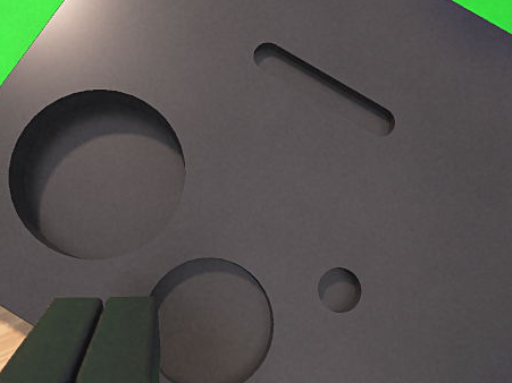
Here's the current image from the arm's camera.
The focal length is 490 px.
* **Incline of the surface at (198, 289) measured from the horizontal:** 0 deg
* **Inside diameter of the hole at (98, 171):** 2 inches
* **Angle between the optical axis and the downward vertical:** 12 deg
